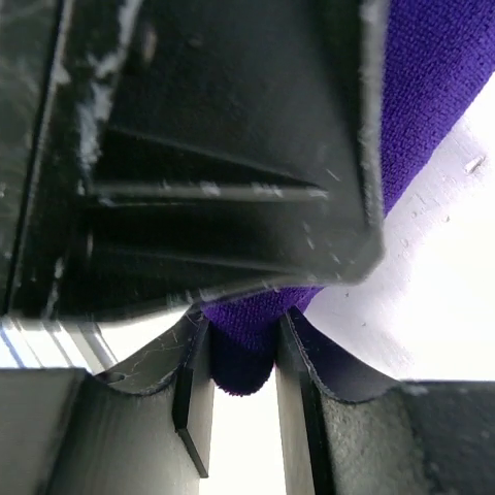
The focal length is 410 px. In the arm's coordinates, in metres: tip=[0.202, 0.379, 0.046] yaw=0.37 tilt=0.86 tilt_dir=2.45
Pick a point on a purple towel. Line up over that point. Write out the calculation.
Purple towel: pixel (446, 45)
Spot straight below the gripper: (286, 283)
Offset right in the picture ≈ 0.062 m
Offset up in the picture ≈ 0.078 m
Picture right, in the arm's axes = (cos(yaw), sin(yaw)) = (cos(0.37), sin(0.37)) = (0.932, 0.362)
Picture up, in the arm's axes = (-sin(yaw), cos(yaw)) = (-0.362, 0.932)
Move = offset right × picture right + offset up × picture up = 0.062 × (0.932, 0.362) + 0.078 × (-0.362, 0.932) = (0.030, 0.095) m
Goal = tip + move = (0.202, 0.379) + (0.030, 0.095) = (0.232, 0.474) m
Length of the move = √(0.030² + 0.095²) = 0.100 m
Lined up to begin with (within 0.02 m)? 0.100 ≥ 0.02, so no
